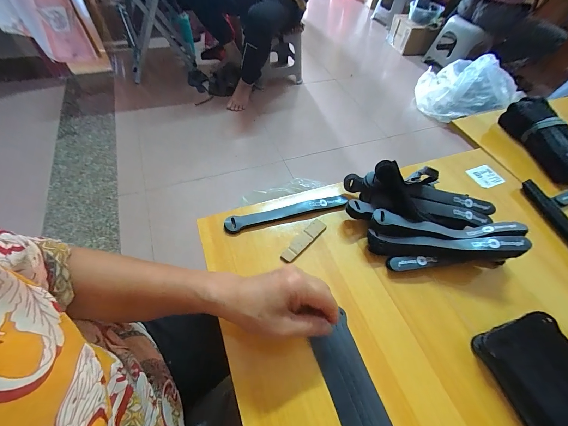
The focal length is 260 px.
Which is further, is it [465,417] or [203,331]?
[203,331]

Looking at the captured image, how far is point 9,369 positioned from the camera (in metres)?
0.16

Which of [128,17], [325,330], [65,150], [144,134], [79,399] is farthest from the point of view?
[128,17]

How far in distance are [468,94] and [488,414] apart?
1.84 m

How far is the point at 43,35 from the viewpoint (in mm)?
1262

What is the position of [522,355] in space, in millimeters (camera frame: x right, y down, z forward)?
(265, 158, 284)

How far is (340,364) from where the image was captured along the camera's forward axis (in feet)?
0.94

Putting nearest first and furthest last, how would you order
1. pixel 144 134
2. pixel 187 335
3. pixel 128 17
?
pixel 187 335, pixel 144 134, pixel 128 17

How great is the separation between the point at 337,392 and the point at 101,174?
1.23m

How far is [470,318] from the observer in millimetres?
334

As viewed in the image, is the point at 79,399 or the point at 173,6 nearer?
the point at 79,399

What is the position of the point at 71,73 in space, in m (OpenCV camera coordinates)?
(-1.261, -0.830, 1.517)

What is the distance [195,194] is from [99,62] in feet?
3.54

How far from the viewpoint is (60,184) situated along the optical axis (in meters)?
1.06

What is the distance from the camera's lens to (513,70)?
6.716 feet

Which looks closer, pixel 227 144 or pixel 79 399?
pixel 79 399

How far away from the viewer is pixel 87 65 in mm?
1427

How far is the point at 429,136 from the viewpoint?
59.28 inches

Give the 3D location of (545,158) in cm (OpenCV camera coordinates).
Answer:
(55.0, -11.4, 53.7)

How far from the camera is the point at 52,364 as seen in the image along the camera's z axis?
17.6cm

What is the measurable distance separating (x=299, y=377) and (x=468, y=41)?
8.762 ft

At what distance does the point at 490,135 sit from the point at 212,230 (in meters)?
0.71

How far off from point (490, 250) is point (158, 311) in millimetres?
412
